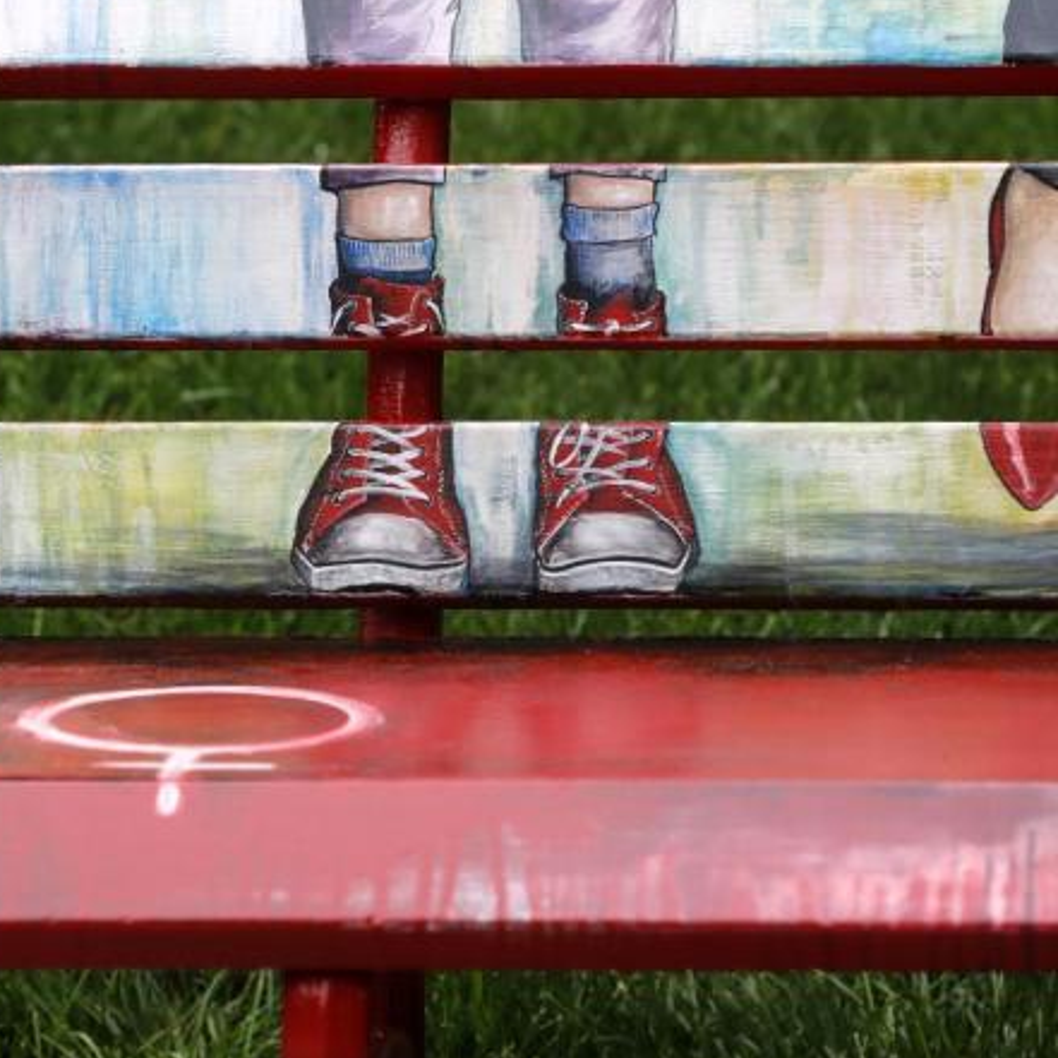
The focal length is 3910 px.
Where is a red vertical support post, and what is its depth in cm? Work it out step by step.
Position in the image: (409, 365)
Edges: (399, 639), (413, 101)
Size in the image = √((413 - 399)² + (639 - 101)²) = 538 px
Actual size ≈ 28.0 cm
Depth = focal length · actual size / size in the image = 3910 · 28.0 / 538 = 203.5 cm
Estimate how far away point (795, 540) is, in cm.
199.8
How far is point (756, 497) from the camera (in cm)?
199.6
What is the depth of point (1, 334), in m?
2.014
